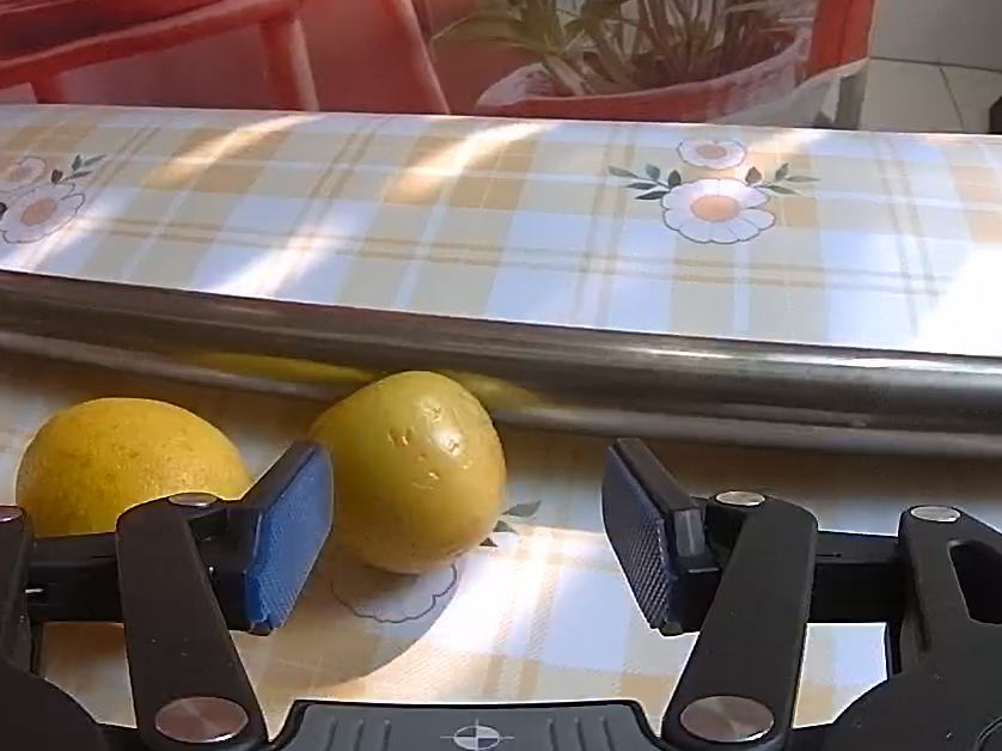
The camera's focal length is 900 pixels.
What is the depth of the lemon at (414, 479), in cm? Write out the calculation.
Physical size ≈ 4.5 cm
Edges: (390, 375), (436, 569)
Apparent size = √((436 − 390)² + (569 − 375)²) = 199 px
Depth = focal length × physical size ÷ apparent size = 900 × 4.5 ÷ 199 = 20.4 cm
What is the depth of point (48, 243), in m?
0.331
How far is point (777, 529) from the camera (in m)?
0.090
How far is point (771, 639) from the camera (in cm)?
6.8
